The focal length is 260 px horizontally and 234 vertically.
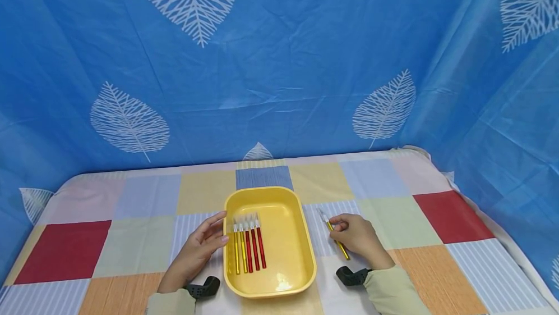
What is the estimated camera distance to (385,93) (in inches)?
25.20

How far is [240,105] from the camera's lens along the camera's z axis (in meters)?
0.606

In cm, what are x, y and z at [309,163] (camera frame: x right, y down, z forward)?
(8.4, 1.9, 74.4)

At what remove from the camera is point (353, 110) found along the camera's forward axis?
2.196ft

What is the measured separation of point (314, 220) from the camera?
1.983 feet

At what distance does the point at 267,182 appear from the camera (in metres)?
0.691

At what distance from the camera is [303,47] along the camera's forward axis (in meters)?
0.529

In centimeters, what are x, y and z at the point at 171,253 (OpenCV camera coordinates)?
(-22.5, 22.1, 52.8)

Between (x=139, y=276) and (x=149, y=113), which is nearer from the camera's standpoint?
(x=139, y=276)

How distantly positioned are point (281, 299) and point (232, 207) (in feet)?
0.727

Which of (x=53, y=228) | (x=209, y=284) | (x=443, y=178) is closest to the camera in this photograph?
(x=209, y=284)

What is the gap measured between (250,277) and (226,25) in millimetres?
518

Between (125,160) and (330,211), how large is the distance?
550 millimetres

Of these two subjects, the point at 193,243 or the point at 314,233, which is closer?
the point at 193,243

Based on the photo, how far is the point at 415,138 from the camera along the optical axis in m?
0.795

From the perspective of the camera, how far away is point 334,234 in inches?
21.50

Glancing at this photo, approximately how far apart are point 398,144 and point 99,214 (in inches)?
32.29

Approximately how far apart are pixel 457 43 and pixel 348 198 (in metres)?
0.437

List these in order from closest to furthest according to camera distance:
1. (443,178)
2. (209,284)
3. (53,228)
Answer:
(209,284) < (53,228) < (443,178)

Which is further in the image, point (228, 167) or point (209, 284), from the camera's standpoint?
point (228, 167)

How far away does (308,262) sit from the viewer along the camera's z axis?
517 mm

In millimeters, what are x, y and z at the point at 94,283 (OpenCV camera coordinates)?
(-354, 269, 478)

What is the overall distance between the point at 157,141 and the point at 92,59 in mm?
239
